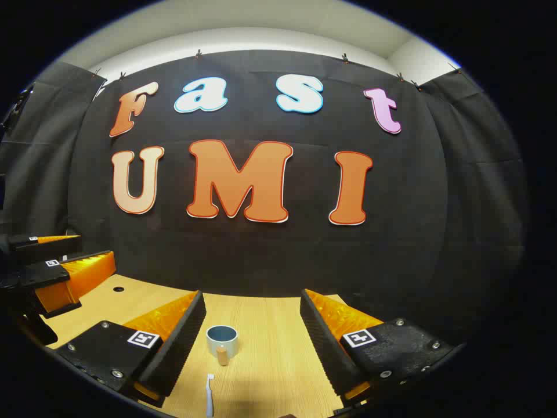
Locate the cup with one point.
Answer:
(223, 340)

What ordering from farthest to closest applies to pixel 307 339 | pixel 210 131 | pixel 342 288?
pixel 342 288 > pixel 210 131 > pixel 307 339

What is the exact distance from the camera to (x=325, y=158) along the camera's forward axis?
0.717 m

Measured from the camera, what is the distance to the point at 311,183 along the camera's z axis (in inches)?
28.34

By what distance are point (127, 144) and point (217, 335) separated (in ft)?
3.217

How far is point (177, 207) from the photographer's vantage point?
672 millimetres

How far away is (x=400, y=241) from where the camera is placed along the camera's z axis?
78.8cm

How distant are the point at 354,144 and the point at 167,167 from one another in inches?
31.64

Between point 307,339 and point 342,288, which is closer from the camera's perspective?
point 307,339

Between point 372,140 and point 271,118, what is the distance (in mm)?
467

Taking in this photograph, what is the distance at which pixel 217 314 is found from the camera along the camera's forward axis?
598mm

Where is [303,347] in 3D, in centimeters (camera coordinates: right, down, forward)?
(10.9, 51.6, 45.2)

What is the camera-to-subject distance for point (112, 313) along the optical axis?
1.257 ft

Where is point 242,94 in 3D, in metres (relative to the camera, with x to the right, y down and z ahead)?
(-0.135, -0.569, 0.662)

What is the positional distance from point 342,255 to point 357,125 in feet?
2.157

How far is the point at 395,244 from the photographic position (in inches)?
30.96

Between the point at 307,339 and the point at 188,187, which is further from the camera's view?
the point at 188,187

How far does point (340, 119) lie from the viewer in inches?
28.00

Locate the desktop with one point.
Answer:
[278,355]
